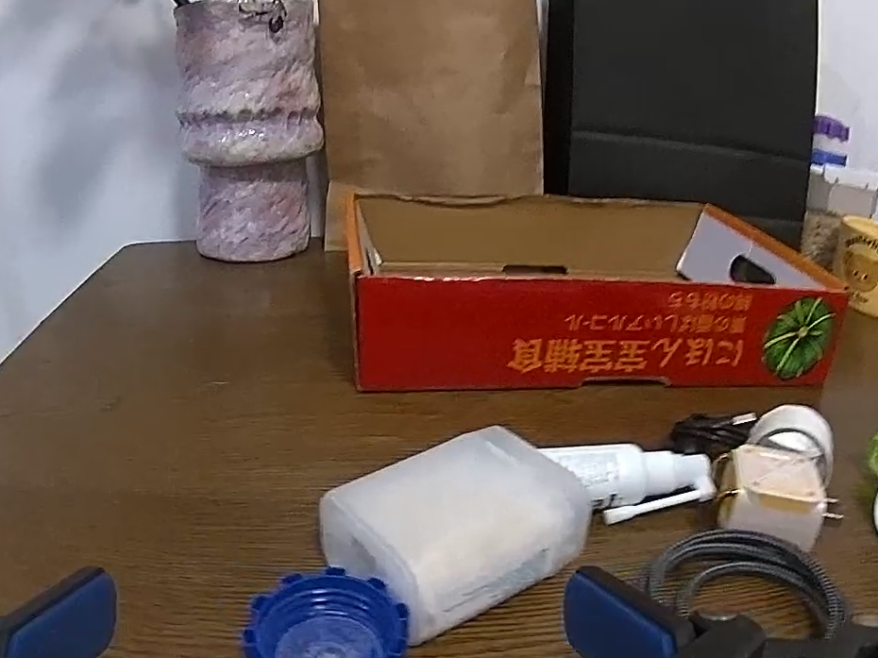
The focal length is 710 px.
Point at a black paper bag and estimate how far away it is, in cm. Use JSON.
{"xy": [694, 39], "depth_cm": 51.0}
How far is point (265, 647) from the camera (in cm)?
21.8
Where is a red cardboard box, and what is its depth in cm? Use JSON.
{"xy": [536, 290], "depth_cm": 36.9}
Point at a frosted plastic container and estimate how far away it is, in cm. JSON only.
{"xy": [464, 525], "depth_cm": 23.9}
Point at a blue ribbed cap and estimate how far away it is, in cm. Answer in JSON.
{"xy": [327, 640], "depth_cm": 22.3}
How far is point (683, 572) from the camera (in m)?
0.260
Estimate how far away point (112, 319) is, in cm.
52.2
